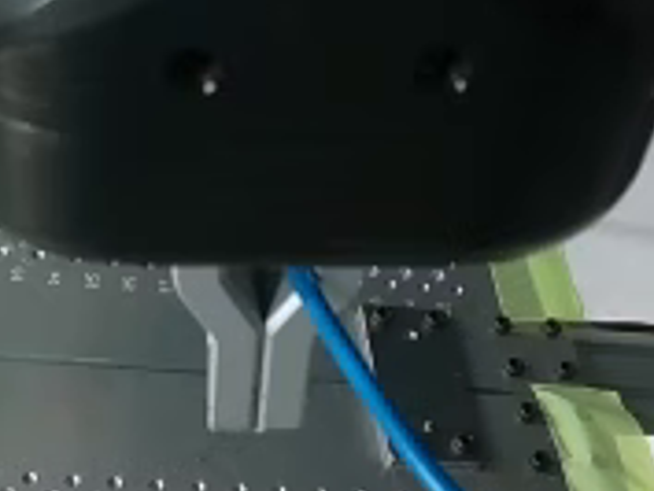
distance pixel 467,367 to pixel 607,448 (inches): 3.3
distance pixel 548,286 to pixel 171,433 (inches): 10.1
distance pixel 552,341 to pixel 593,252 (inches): 3.4
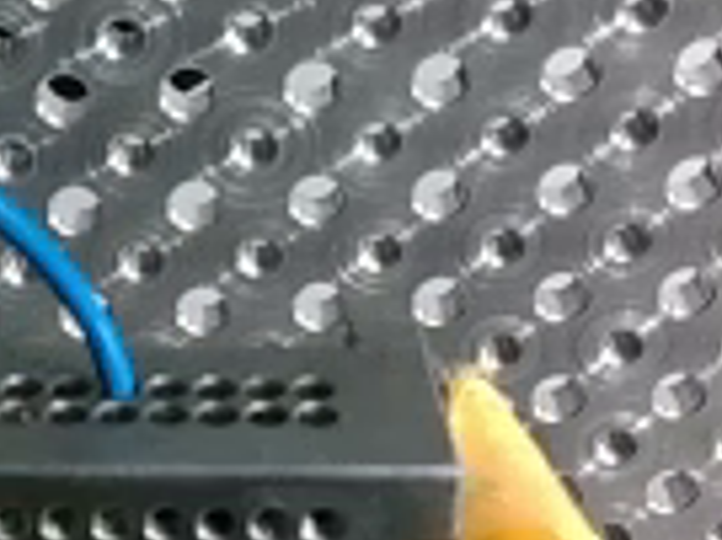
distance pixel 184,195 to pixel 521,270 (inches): 2.3
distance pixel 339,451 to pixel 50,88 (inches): 6.1
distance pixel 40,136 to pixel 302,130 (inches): 1.7
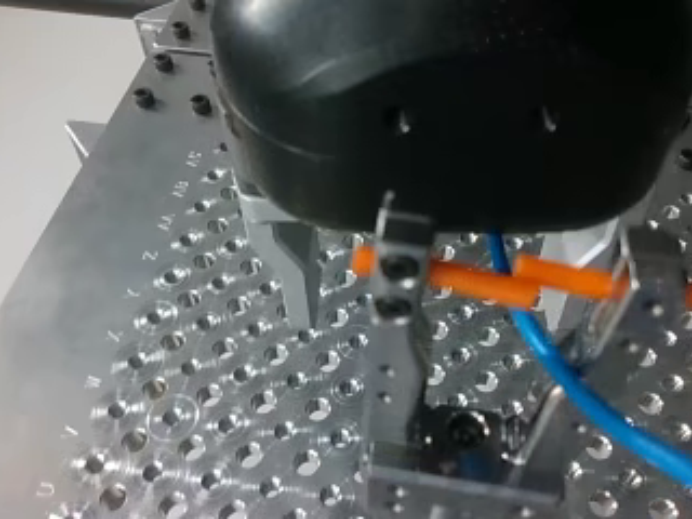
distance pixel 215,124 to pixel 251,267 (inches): 3.6
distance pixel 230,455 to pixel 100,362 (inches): 2.5
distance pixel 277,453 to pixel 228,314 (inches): 2.4
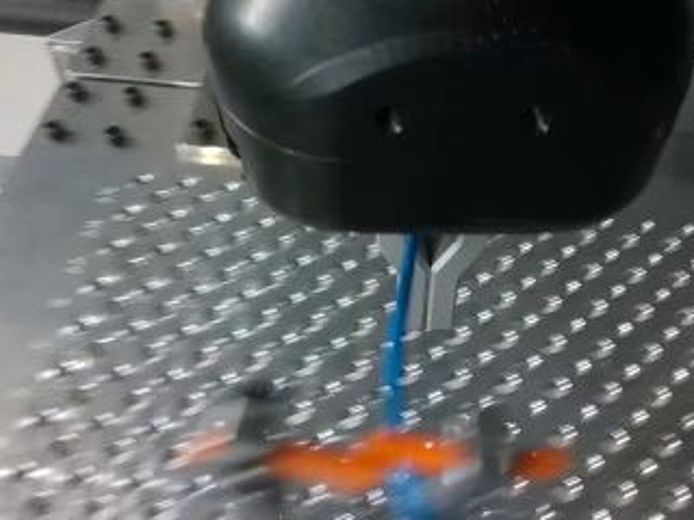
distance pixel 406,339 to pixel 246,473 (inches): 3.2
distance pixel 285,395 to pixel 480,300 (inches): 3.7
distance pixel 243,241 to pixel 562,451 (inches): 6.3
